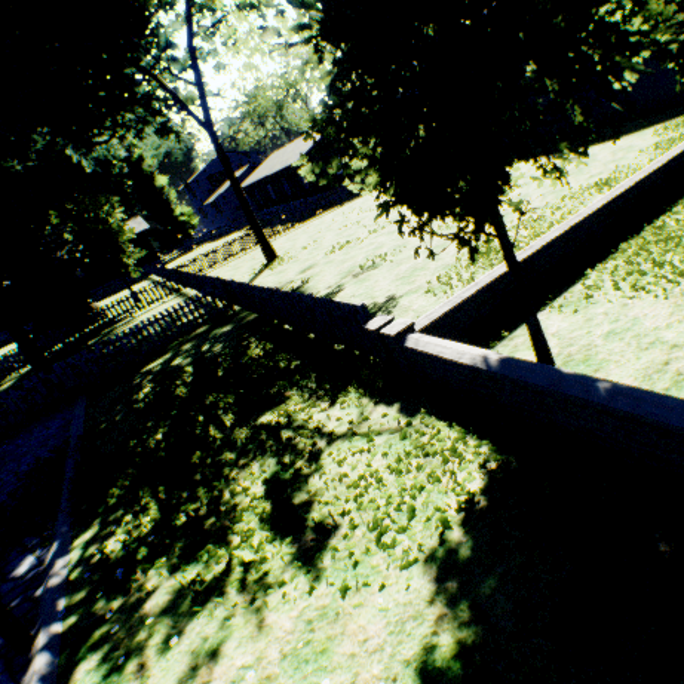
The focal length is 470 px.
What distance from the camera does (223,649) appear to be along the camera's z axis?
5075mm

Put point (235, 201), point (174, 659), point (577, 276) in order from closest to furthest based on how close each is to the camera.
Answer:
point (174, 659), point (577, 276), point (235, 201)

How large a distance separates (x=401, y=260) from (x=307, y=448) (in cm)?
904

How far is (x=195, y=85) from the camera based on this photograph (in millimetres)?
22052

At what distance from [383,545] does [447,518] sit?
2.43 feet

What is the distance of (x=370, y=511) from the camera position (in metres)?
5.79

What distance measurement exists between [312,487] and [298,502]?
27cm

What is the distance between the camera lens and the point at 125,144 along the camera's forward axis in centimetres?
5899

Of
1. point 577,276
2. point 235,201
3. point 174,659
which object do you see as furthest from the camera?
point 235,201

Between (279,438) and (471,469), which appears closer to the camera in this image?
(471,469)

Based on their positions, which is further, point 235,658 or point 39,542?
point 39,542

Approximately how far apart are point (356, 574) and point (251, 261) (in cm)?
2612

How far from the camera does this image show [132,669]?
17.7 ft

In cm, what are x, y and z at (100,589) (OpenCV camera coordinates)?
(-316, 325, 689)

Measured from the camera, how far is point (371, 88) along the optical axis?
18.3 feet

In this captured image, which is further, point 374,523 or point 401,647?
point 374,523

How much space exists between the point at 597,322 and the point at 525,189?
1141 cm

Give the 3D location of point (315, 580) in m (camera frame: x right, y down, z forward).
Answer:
(-0.26, 2.50, 5.27)

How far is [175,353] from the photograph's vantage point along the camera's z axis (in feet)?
54.8

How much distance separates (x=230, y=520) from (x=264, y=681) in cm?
247

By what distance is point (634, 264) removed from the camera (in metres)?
8.12

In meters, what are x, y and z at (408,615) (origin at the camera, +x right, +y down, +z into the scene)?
(0.62, 2.43, 4.41)

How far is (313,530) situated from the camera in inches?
233
